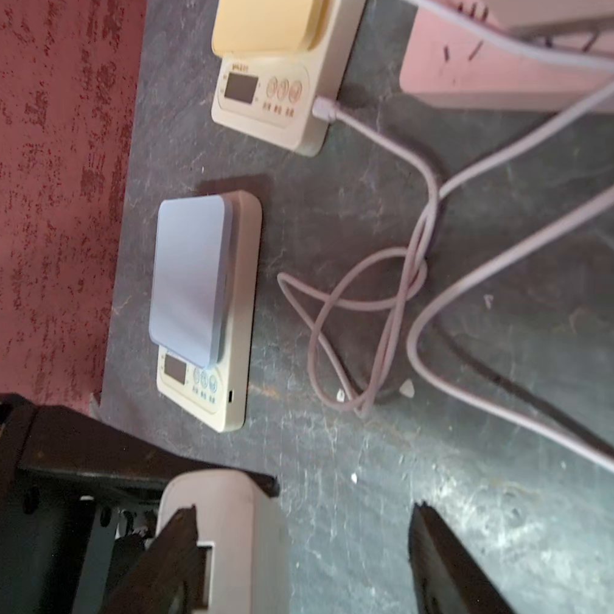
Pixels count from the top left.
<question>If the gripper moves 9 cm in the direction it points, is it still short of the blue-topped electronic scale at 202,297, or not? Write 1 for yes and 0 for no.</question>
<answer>1</answer>
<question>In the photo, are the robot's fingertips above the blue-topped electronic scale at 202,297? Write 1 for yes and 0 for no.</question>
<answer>0</answer>
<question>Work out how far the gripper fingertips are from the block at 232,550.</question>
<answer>1.8 cm</answer>
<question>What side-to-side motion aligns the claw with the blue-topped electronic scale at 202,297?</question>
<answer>left 7.5 cm</answer>
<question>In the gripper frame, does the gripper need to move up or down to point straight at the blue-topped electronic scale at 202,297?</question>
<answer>down</answer>
